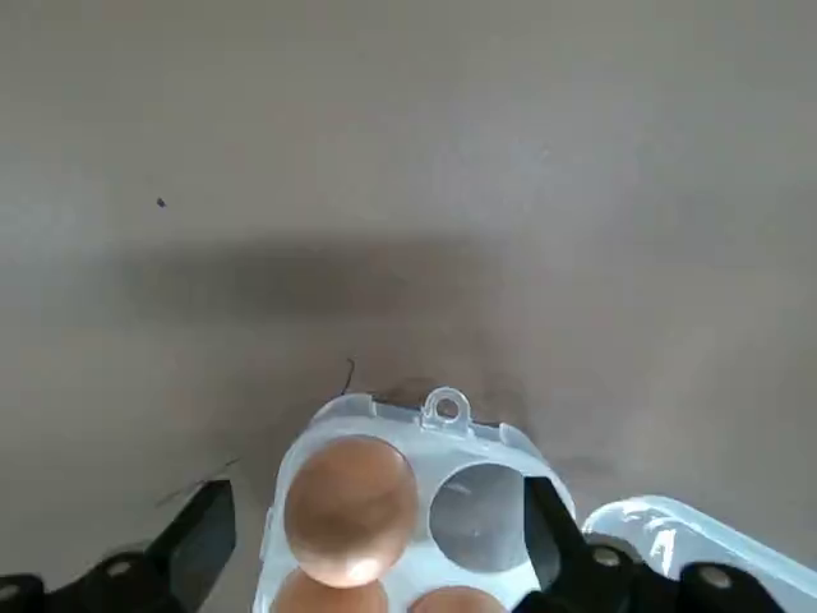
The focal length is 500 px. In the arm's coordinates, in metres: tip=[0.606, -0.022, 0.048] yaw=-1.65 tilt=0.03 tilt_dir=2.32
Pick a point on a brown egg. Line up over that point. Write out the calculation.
Brown egg: pixel (350, 510)
Where the gripper would land: (383, 481)
Gap right in the image ≈ -0.010 m
Gap up in the image ≈ -0.004 m
Image right, in the arm's axes = (cos(yaw), sin(yaw)) = (cos(-1.65), sin(-1.65)) = (-0.079, -0.997)
Image up, in the arm's axes = (-sin(yaw), cos(yaw)) = (0.997, -0.079)
Move = gap right × image right + gap up × image up = -0.010 × (-0.079, -0.997) + (-0.004) × (0.997, -0.079) = (-0.003, 0.010) m
Target = tip + move = (0.606, -0.022) + (-0.003, 0.010) = (0.603, -0.012) m
Distance to move = √((-0.003)² + 0.010²) = 0.010 m
Already lined up (within 0.02 m)? 0.010 < 0.02, so yes
